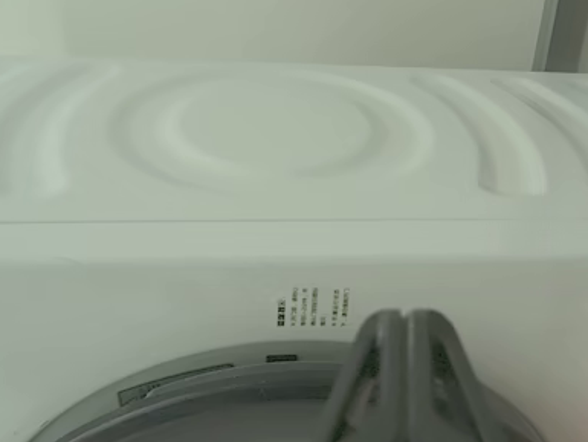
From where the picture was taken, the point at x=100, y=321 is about 36.8 centimetres away.
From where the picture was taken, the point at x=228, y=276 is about 36.2 centimetres away.
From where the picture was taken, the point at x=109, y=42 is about 84.2 centimetres away.
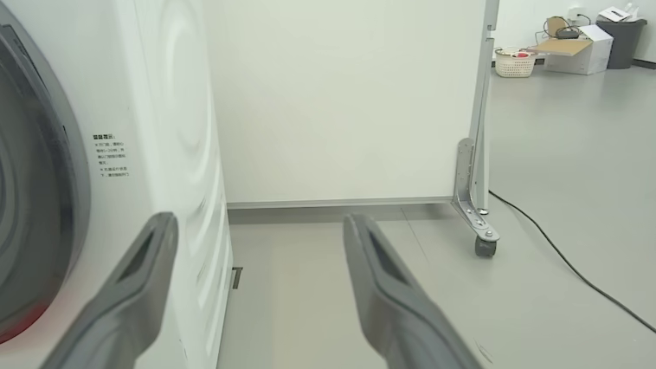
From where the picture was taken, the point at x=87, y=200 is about 38.3 centimetres away.
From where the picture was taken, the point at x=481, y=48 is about 98.9 centimetres away.
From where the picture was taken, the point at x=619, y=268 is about 97.7 centimetres away.
